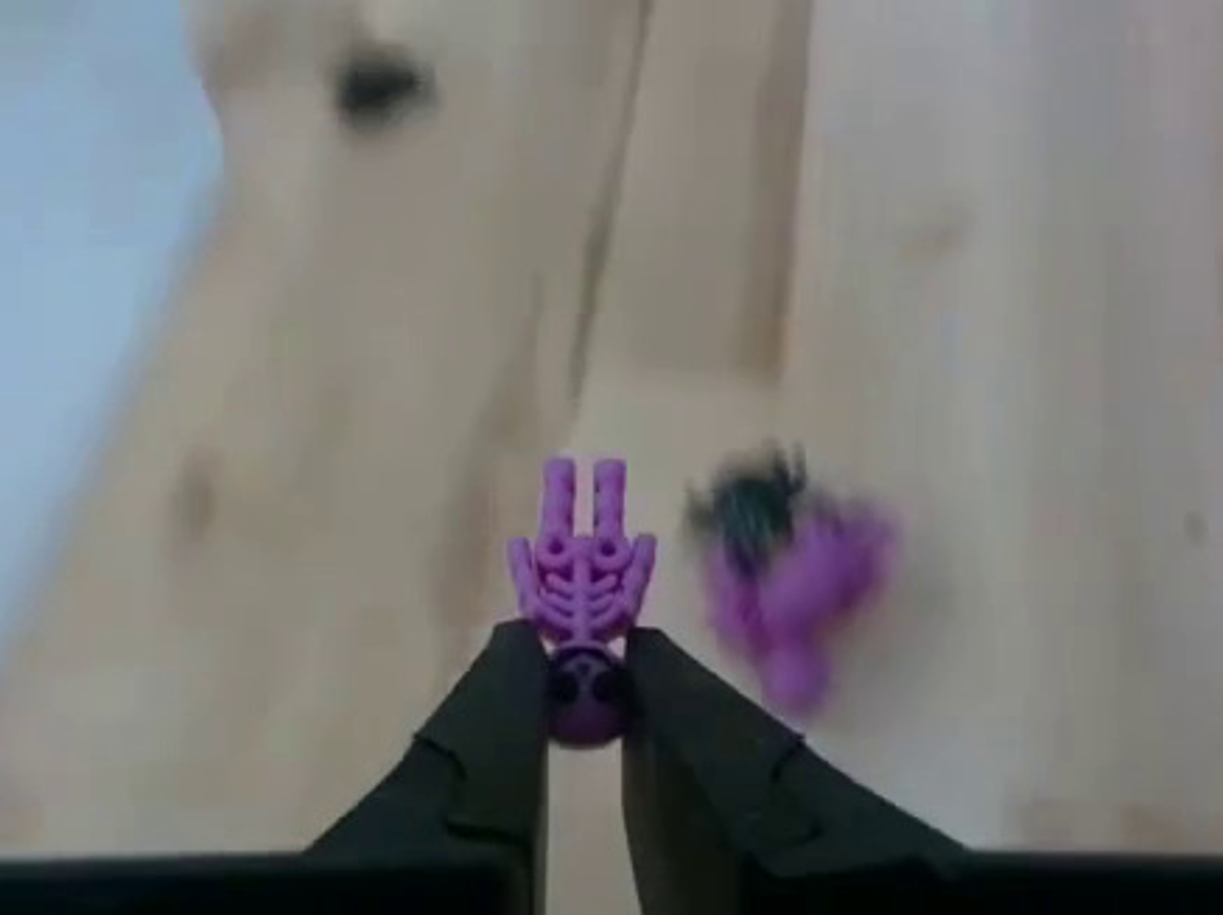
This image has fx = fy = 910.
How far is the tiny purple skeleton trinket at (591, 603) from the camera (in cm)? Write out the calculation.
Actual size ≈ 1.5 cm
Opposite edges: (519, 603), (642, 603)
Size in pixels = 642 - 519 = 123 px
Depth = focal length × actual size / size in pixels = 910 × 1.5 / 123 = 11.1 cm
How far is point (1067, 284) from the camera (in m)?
0.19
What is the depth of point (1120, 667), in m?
0.16
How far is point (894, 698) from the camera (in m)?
0.16
